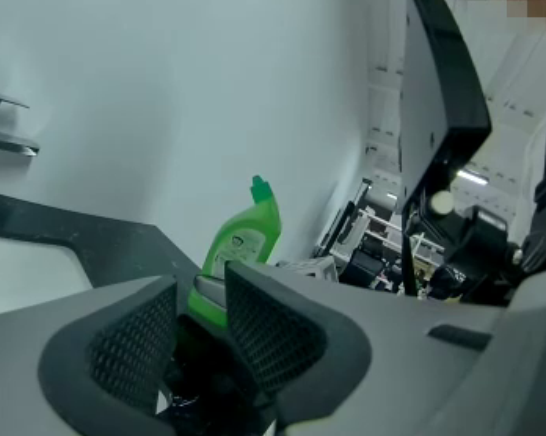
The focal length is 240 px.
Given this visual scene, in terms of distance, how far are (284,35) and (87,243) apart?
0.908 metres

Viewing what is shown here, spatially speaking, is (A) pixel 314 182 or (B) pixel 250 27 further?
(A) pixel 314 182

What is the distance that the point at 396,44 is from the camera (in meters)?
1.811

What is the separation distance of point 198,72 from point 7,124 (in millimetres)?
448

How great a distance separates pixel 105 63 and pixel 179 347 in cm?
49.4

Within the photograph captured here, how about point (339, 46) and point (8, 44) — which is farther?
point (339, 46)

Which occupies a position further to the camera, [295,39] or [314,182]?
[314,182]

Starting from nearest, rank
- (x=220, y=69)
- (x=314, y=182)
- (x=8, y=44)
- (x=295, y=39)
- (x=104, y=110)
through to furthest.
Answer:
(x=8, y=44), (x=104, y=110), (x=220, y=69), (x=295, y=39), (x=314, y=182)

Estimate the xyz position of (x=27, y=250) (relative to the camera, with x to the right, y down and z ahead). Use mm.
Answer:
(-344, 75, 237)

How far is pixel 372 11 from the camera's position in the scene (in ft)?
5.000

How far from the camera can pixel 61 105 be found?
270 mm

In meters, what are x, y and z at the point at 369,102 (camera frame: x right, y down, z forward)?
(1.301, -1.378, 2.840)

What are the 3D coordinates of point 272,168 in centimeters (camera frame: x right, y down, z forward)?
(0.1, -23.1, 113.2)

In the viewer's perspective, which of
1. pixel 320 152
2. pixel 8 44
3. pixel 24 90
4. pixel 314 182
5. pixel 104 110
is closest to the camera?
pixel 8 44

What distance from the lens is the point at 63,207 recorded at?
14.48 inches

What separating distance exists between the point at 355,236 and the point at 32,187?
3.947 m

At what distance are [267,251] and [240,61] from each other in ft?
1.868

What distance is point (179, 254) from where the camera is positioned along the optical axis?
557mm

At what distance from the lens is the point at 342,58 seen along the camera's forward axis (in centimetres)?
136.9

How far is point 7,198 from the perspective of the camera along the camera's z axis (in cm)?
25.2

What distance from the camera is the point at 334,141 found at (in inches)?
78.01

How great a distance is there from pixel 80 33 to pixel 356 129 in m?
2.872

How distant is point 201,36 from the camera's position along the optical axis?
443 millimetres
